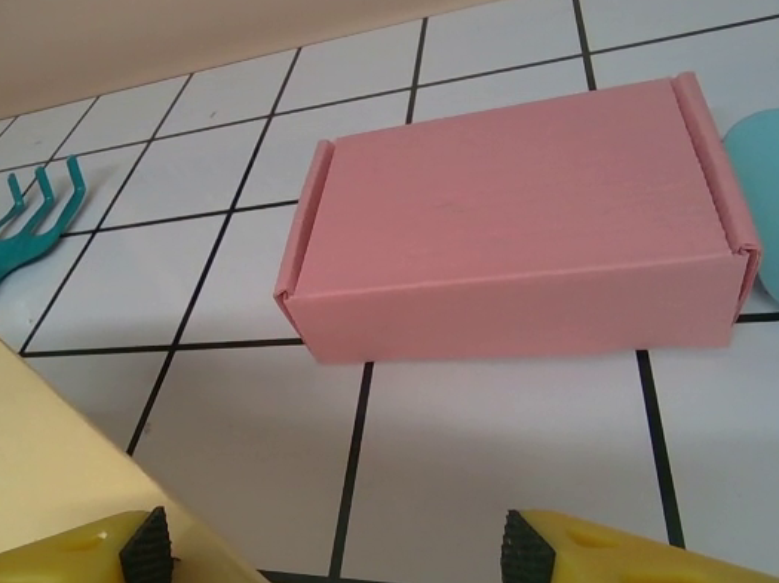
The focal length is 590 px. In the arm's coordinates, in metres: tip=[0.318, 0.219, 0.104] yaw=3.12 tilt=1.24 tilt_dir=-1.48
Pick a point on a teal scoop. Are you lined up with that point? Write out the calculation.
Teal scoop: at (767, 202)
Where the gripper would land if lowered vertically: below the image
Gap right in the image ≈ 0.142 m
Gap up in the image ≈ 0.140 m
Image right, in the arm's axes = (cos(yaw), sin(yaw)) = (cos(3.12), sin(3.12)) = (-1.000, 0.022)
Image up, in the arm's axes = (-sin(yaw), cos(yaw)) = (-0.022, -1.000)
Move = gap right * image right + gap up * image up = 0.142 * (-1.000, 0.022) + 0.140 * (-0.022, -1.000) = (-0.145, -0.137) m
Goal = tip + move = (0.318, 0.219) + (-0.145, -0.137) = (0.173, 0.082) m
Length of the move = sqrt((-0.145)^2 + (-0.137)^2) = 0.199 m
Lined up (within 0.02 m)? 0.199 >= 0.02, so no
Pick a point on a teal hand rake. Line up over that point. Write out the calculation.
Teal hand rake: at (9, 251)
Where the gripper would land if lowered vertically: below the image
Gap right in the image ≈ -0.247 m
Gap up in the image ≈ 0.262 m
Image right, in the arm's axes = (cos(yaw), sin(yaw)) = (cos(3.12), sin(3.12)) = (-1.000, 0.022)
Image up, in the arm's axes = (-sin(yaw), cos(yaw)) = (-0.022, -1.000)
Move = gap right * image right + gap up * image up = -0.247 * (-1.000, 0.022) + 0.262 * (-0.022, -1.000) = (0.241, -0.267) m
Goal = tip + move = (0.318, 0.219) + (0.241, -0.267) = (0.559, -0.048) m
Length of the move = sqrt(0.241^2 + (-0.267)^2) = 0.360 m
Lined up before moving (within 0.02 m)? 0.360 >= 0.02, so no
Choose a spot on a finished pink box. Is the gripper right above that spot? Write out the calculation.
Finished pink box: at (518, 233)
Where the gripper would land if lowered vertically: below the image
Gap right in the image ≈ 0.050 m
Gap up in the image ≈ 0.123 m
Image right, in the arm's axes = (cos(yaw), sin(yaw)) = (cos(3.12), sin(3.12)) = (-1.000, 0.022)
Image up, in the arm's axes = (-sin(yaw), cos(yaw)) = (-0.022, -1.000)
Move = gap right * image right + gap up * image up = 0.050 * (-1.000, 0.022) + 0.123 * (-0.022, -1.000) = (-0.053, -0.122) m
Goal = tip + move = (0.318, 0.219) + (-0.053, -0.122) = (0.265, 0.097) m
Length of the move = sqrt((-0.053)^2 + (-0.122)^2) = 0.133 m
Lined up (within 0.02 m)? 0.133 >= 0.02, so no
